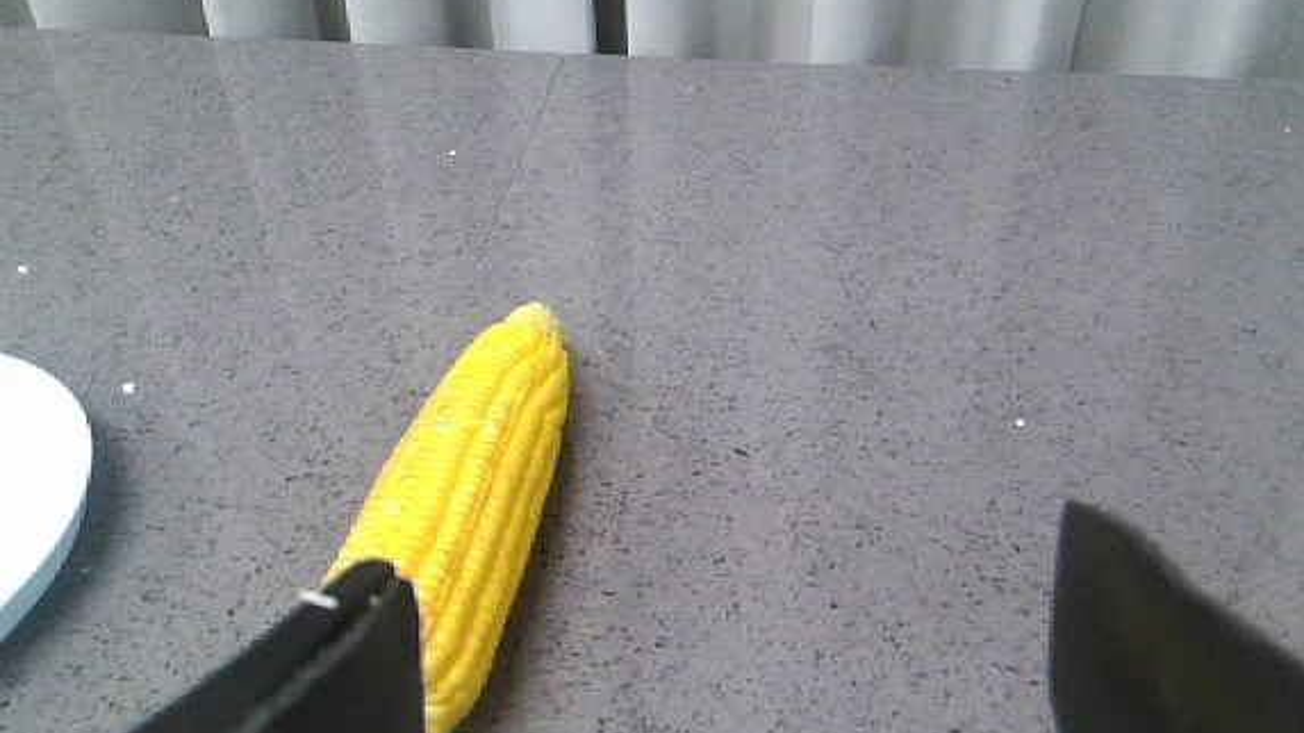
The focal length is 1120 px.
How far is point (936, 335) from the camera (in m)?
0.465
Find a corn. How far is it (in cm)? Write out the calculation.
Position in the image: (451, 508)
Endpoints: (374, 485), (531, 539)
Size in the image = √((531 - 374)² + (539 - 485)²) = 166 px
Physical size ≈ 4.8 cm
Depth = focal length × physical size / size in the image = 1120 × 4.8 / 166 = 32.4 cm
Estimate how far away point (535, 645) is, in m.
0.333
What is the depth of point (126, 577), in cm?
35.1
